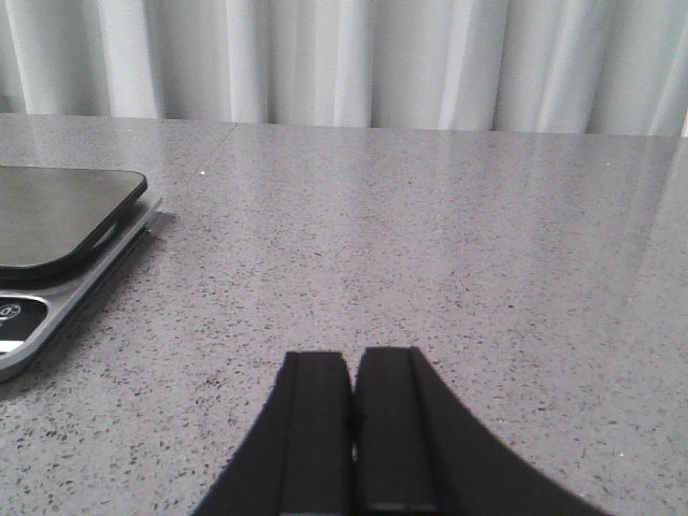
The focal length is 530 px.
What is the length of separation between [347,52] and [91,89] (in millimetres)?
339

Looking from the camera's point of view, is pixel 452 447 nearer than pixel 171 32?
Yes

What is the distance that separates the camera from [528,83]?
67.0 cm

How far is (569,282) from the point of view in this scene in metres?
0.33

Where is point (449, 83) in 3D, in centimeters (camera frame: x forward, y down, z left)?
(66.7, -20.4, -13.7)

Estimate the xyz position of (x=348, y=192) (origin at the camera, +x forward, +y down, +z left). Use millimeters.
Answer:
(463, -46, -7)

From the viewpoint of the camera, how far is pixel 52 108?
0.69 meters

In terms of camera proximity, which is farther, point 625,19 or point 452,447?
point 625,19

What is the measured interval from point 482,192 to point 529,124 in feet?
0.88

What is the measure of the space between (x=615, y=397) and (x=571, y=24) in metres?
0.53

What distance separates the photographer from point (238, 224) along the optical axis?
39.6cm

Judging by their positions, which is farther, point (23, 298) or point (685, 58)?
point (685, 58)

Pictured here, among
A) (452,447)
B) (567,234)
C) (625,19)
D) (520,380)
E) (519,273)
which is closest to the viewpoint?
(452,447)

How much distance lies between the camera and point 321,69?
2.218 ft

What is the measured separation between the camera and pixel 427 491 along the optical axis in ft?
0.24

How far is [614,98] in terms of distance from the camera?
679 mm

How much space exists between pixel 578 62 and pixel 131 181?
54.8cm

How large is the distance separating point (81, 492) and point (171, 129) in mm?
516

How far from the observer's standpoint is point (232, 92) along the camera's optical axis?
0.67 m

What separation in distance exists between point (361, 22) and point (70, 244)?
0.47 m

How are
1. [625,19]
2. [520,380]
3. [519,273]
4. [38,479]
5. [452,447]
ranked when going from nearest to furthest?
[452,447] → [38,479] → [520,380] → [519,273] → [625,19]

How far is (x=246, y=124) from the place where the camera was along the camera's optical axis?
0.67 metres

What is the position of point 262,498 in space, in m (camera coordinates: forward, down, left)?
(0.068, 0.032, 0.010)
